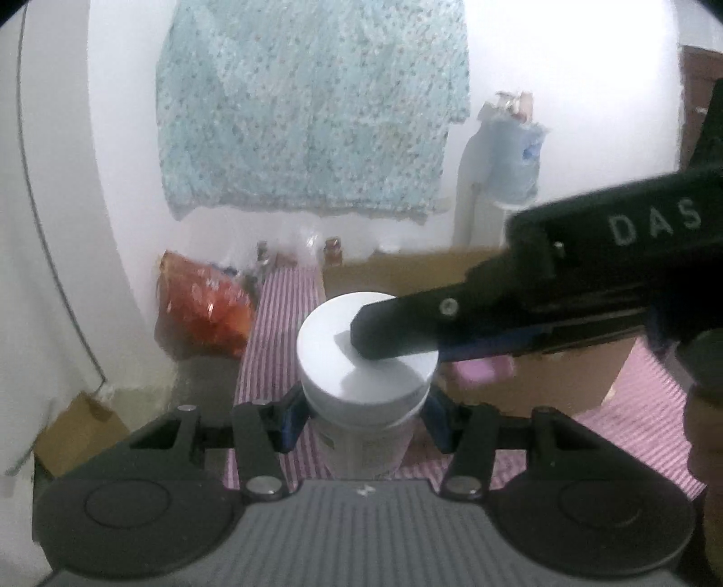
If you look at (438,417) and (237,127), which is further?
(237,127)

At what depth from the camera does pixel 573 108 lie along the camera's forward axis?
1.40 metres

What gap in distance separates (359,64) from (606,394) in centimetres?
144.9

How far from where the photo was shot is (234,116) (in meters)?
1.14

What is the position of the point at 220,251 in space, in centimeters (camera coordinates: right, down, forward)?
(-68.5, -27.7, 143.9)

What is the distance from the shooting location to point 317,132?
126.5 centimetres

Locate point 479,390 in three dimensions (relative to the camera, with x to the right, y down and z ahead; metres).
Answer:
(0.080, 0.057, 0.224)

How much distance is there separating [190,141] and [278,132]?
1.268 ft

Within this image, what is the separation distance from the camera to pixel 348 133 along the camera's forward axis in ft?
4.26

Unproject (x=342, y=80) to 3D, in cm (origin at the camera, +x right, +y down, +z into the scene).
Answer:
(-10.5, -97.1, 116.4)

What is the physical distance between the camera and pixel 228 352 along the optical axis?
1.14 m

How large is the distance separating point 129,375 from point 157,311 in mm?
270

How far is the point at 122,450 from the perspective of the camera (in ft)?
0.20

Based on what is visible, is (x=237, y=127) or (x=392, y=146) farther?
(x=392, y=146)

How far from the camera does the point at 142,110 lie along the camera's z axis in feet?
2.87

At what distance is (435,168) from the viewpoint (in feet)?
4.83

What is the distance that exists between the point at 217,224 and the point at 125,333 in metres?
0.68

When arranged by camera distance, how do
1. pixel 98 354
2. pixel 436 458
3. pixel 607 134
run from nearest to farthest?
pixel 436 458 → pixel 98 354 → pixel 607 134

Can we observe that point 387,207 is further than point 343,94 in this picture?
Yes

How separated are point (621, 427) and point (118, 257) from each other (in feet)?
3.80

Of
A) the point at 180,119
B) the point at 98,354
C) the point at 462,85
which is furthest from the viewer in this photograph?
the point at 462,85

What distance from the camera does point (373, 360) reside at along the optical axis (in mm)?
106

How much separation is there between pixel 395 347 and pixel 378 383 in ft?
0.04
